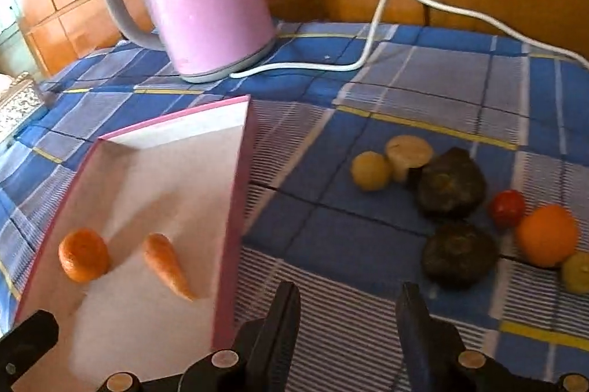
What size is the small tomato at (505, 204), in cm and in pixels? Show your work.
Real size ≈ 2.5 cm
Edges: (502, 190), (512, 228)
Size in the image = √((512 − 502)² + (228 − 190)²) = 39 px
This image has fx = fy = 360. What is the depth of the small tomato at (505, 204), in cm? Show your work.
Depth = focal length × real size / size in the image = 360 × 2.5 / 39 = 23.1 cm
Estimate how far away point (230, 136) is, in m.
0.313
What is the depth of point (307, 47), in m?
0.427
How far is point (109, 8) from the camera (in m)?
0.327
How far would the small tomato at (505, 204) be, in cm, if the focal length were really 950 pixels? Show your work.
Depth = focal length × real size / size in the image = 950 × 2.5 / 39 = 60.9 cm
